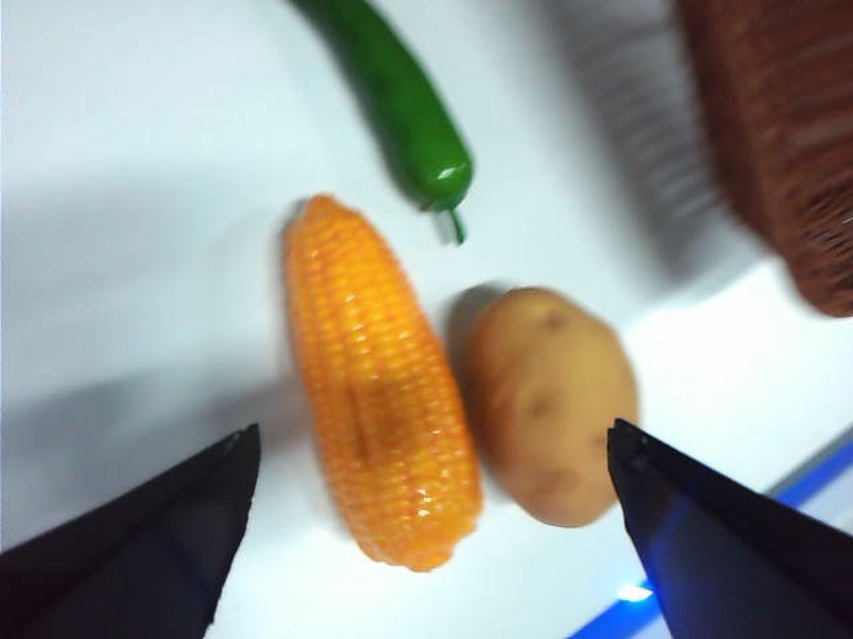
To line up with the corn at (383, 393), the gripper must shift left.
Compared with the fingertips, the potato at (552, 382) sits off to the side by 4.1 cm to the right.
Only counting the approach direction, the corn at (383, 393) is forward of the fingertip plane by 5.9 cm.
